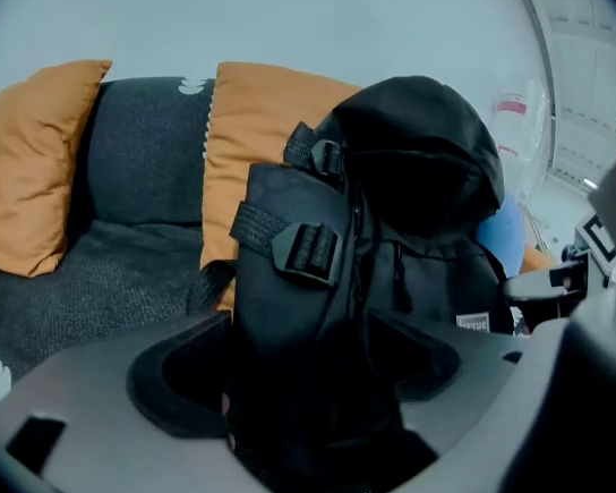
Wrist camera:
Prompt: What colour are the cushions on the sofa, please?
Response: Orange

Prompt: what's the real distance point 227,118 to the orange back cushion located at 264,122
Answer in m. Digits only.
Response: 0.054

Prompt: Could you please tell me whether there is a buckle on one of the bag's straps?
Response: Yes, there is.

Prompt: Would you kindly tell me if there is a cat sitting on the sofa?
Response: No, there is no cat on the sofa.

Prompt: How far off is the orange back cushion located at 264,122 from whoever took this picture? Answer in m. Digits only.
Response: 0.169

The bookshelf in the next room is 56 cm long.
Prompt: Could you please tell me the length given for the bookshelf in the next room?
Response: 56 cm

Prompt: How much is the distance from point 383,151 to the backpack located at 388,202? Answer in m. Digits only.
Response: 0.047

